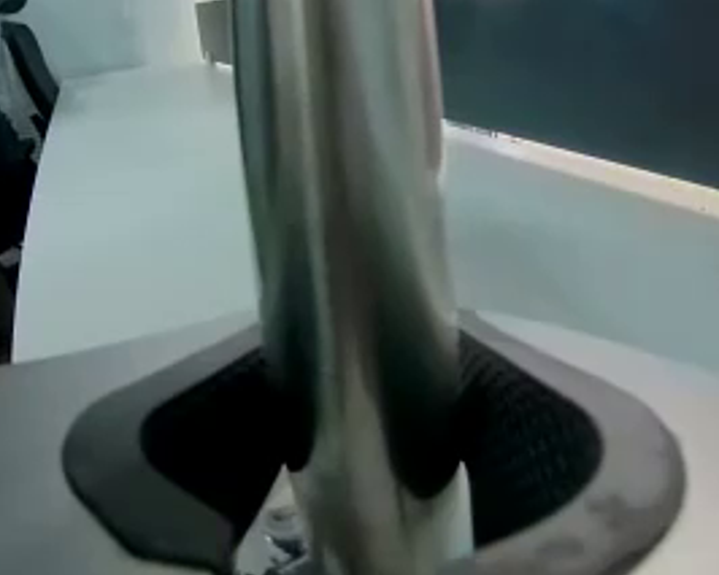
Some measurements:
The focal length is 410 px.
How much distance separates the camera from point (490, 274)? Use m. About 0.327 metres.
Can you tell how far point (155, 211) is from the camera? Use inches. About 17.3 inches.
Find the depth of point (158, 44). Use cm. About 156.7 centimetres.
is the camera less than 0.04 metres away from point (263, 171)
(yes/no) No.
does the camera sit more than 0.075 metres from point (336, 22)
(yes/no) No.
